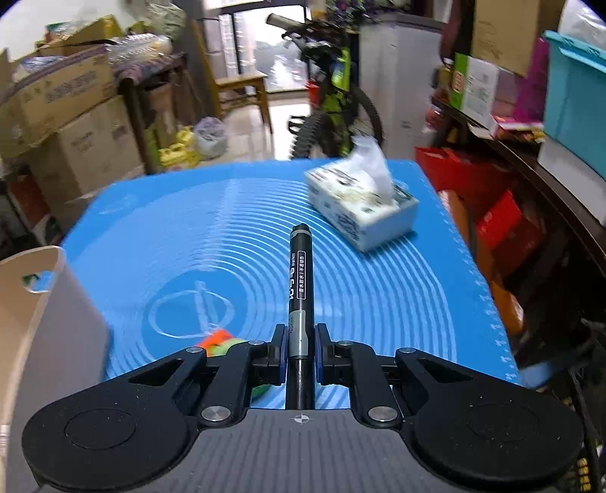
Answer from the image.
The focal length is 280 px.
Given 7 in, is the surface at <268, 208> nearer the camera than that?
No
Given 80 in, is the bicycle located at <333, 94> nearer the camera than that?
Yes
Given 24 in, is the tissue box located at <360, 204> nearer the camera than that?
Yes
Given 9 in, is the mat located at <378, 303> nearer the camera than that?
No
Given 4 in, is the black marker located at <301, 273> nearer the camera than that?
No
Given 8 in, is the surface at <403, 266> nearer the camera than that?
No
